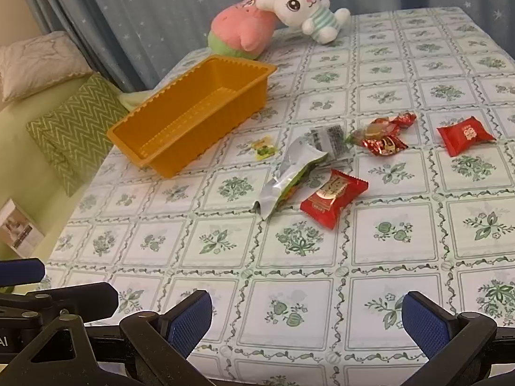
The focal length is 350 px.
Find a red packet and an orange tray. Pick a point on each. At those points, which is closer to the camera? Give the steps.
Red packet: pixel (325, 205), depth ≈ 37.0 cm
Orange tray: pixel (149, 141), depth ≈ 62.0 cm
Depths: 37.0 < 62.0
Answer: red packet
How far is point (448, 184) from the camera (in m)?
0.38
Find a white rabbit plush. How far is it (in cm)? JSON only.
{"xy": [298, 7], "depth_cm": 65.9}
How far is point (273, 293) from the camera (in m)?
0.34
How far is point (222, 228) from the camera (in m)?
0.42
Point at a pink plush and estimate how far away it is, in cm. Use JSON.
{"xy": [243, 28], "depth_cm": 65.5}
